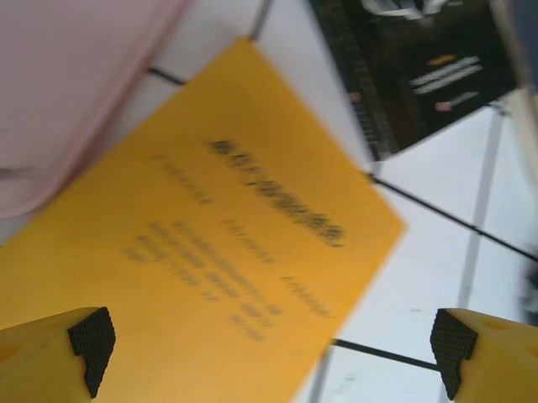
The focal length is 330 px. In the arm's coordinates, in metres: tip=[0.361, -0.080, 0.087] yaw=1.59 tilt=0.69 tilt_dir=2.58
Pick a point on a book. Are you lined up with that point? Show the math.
Book: at (229, 237)
Going straight down, the gripper lands at: (214, 292)
Error right in the picture ≈ 0.006 m
Error up in the picture ≈ 0.025 m
Picture right, in the arm's axes = (cos(yaw), sin(yaw)) = (cos(1.59), sin(1.59)) = (-0.019, 1.000)
Picture up, in the arm's axes = (-sin(yaw), cos(yaw)) = (-1.000, -0.019)
Move = error right × picture right + error up × picture up = 0.006 × (-0.019, 1.000) + 0.025 × (-1.000, -0.019) = (-0.025, 0.006) m
Target = tip + move = (0.361, -0.080) + (-0.025, 0.006) = (0.336, -0.074) m
Distance to move = √((-0.025)² + 0.006²) = 0.026 m
Lined up (within 0.02 m)? 0.026 ≥ 0.02, so no
